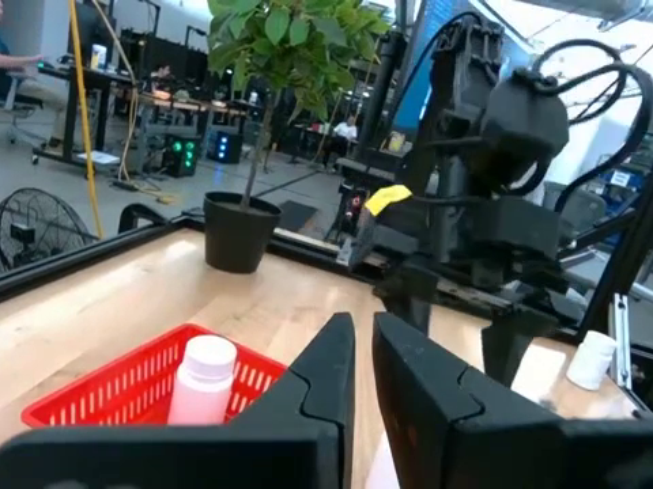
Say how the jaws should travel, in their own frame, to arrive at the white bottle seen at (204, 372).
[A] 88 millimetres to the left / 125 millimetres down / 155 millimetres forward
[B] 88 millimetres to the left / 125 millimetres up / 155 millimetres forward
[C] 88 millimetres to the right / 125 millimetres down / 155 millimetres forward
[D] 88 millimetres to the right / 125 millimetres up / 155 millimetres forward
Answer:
A
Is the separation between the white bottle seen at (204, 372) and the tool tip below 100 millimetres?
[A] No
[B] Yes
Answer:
A
